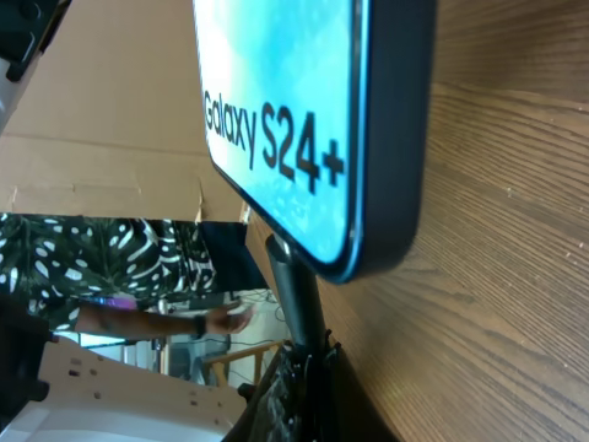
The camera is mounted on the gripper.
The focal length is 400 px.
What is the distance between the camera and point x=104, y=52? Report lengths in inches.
I'd say 28.8 inches.
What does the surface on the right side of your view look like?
Brown wood grain
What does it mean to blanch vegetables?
Boil them briefly, then cool them in ice water
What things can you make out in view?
A block labelled "Galaxy S24+", a dark rod-like piece, a wood-grain surface, and a person's arm and patterned clothing.
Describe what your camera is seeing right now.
A Samsung-style box or display block marked "Galaxy S24+" is close to the camera, with a dark rod-like piece just below it and a brown wood-grain surface behind. Off to the left, a person in a dark patterned garment is partly visible, with an arm and hand showing. The view is tilted, and white and black parts show along the left edge.
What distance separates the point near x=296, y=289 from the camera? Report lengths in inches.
Somewhere near 3.1 inches.
